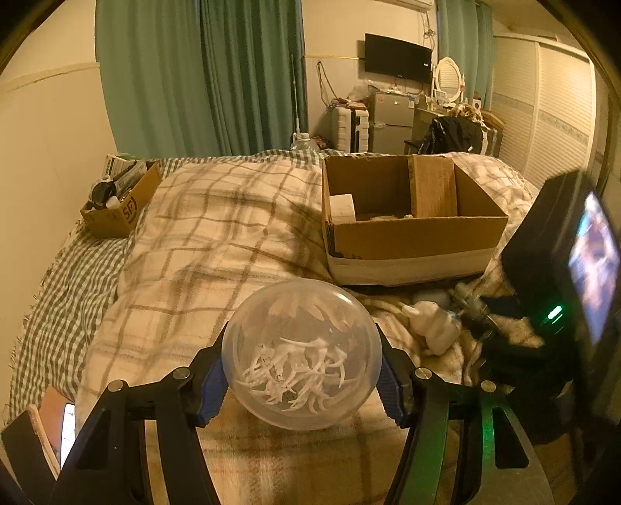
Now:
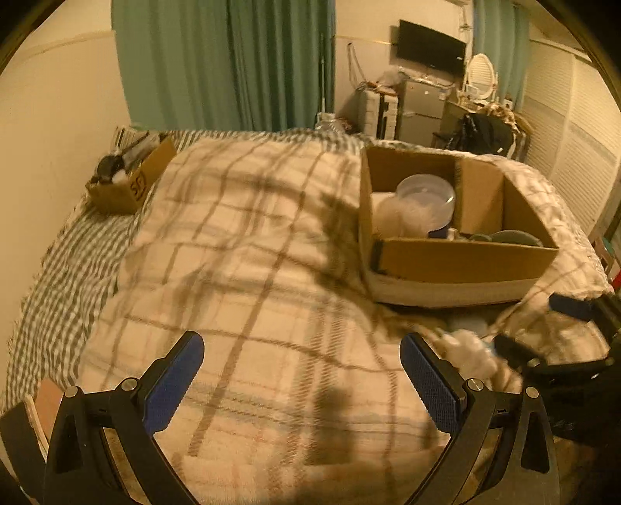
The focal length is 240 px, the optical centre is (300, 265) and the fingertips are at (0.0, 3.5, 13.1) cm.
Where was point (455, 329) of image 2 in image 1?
[416, 301]
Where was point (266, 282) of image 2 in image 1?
[244, 271]
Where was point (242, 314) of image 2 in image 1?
[225, 295]
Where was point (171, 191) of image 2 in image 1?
[161, 210]
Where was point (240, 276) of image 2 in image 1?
[223, 267]
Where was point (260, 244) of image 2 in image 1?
[238, 244]
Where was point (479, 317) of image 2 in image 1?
[441, 292]
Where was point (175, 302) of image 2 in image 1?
[171, 291]
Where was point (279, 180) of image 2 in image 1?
[253, 194]
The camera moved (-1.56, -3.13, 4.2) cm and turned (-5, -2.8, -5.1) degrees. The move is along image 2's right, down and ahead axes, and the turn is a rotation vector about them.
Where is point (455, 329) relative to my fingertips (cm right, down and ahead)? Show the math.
In image 1: (416, 301)
Lens distortion: too large to triangulate
Depth ≈ 20.8 cm
Right of the camera ≈ 16.4 cm
Down from the camera ≈ 6.7 cm
From the fingertips = (right, down, depth) - fingertips = (16.4, 6.7, 20.8) - (0.0, 3.5, 13.1) = (16.4, 3.2, 7.7) cm
Between the fingers? no
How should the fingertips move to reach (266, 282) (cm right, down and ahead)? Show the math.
In image 1: (244, 271)
Lens distortion: small
Corrected for the turn = (244, 271) rotated by (5, 2.8, 5.1) degrees = (257, 246)
Parallax in y = 246 - 282 = -36 px
Pixels from centre = 246 - 265 = -19 px
Depth = (focal length × move down - pixels from centre × move ahead) / parallax = (240 × (-3.13) - (-19) × 4.2) / (-36) = (-751.2 - (-79.8)) / (-36) = -671.4 / (-36) = 18.6 cm
Right of the camera = (x - centre x) × depth / focal length = (266 - 300) × 18.6 / 240 = -2.6 cm
Down from the camera = (y - centre y) × depth / focal length = (282 - 265) × 18.6 / 240 = 1.3 cm
From the fingertips = (right, down, depth) - fingertips = (-2.6, 1.3, 18.6) - (0.0, 3.5, 13.1) = (-2.6, -2.2, 5.5) cm
Between the fingers? no
